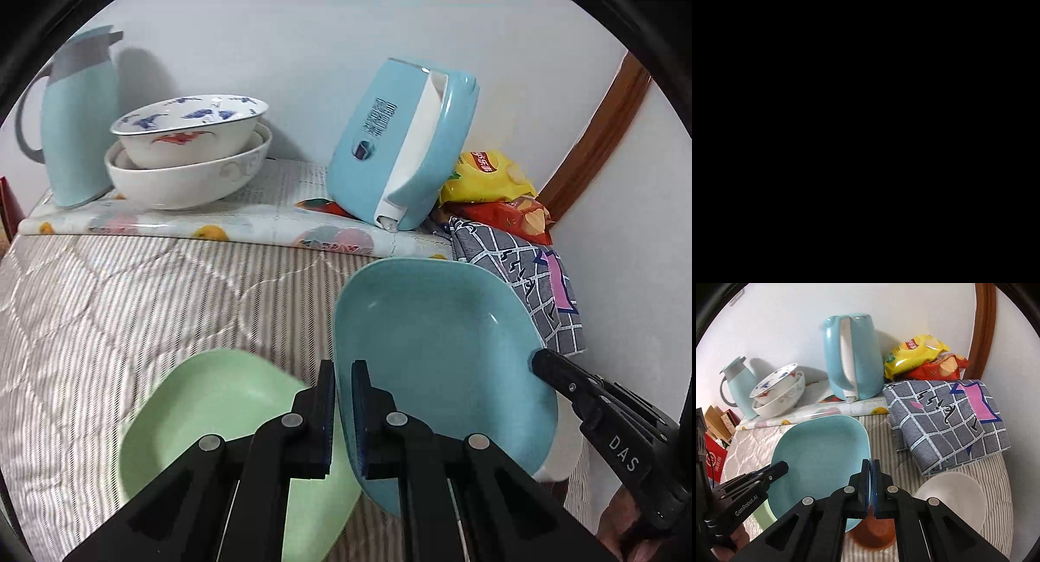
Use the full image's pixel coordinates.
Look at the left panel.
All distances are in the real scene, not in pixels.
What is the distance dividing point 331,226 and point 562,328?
0.372 meters

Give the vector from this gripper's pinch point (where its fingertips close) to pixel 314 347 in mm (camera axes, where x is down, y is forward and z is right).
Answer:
(4, 85, -23)

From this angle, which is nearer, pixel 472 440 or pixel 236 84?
pixel 472 440

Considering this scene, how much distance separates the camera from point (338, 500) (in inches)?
5.32

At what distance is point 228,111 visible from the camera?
0.259 meters

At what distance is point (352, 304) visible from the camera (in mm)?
145

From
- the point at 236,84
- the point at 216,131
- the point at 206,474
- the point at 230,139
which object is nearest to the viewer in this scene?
the point at 206,474

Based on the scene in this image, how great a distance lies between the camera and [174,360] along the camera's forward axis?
0.173 m

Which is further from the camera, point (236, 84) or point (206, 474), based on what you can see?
point (236, 84)

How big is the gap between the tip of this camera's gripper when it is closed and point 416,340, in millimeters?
57

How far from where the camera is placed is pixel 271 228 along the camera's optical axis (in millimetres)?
241

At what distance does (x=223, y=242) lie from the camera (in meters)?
0.242

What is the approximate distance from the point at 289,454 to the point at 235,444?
1.8 centimetres

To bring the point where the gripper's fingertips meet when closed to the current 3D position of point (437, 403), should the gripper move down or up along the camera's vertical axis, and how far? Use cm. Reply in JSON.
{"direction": "down", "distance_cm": 3.0}

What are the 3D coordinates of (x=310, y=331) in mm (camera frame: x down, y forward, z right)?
(27, 222, -26)

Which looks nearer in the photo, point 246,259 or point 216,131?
point 216,131

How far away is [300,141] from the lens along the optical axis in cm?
34.9

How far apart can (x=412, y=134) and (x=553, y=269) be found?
0.991 ft

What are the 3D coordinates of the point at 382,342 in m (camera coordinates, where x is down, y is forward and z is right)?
(0.025, 0.155, 0.024)

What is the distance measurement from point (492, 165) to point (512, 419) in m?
0.369

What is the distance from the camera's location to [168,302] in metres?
0.194

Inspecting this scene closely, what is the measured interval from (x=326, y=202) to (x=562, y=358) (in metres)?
0.305

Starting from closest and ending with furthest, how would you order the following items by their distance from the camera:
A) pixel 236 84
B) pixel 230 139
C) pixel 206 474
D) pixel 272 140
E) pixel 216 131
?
1. pixel 206 474
2. pixel 216 131
3. pixel 230 139
4. pixel 236 84
5. pixel 272 140

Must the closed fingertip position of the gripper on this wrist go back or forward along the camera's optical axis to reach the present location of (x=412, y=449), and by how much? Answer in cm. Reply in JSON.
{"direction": "back", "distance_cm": 6.8}

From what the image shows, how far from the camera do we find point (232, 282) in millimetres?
225

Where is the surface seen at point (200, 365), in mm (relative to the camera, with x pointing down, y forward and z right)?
(43, 151, -91)

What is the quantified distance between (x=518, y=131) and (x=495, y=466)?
0.537m
